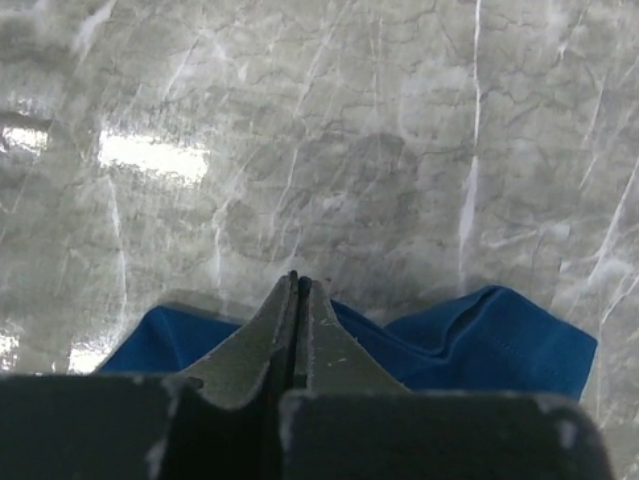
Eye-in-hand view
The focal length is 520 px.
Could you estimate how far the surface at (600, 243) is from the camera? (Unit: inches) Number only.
7.9

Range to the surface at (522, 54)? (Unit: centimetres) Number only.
18.8

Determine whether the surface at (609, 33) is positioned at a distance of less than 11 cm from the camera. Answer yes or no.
no

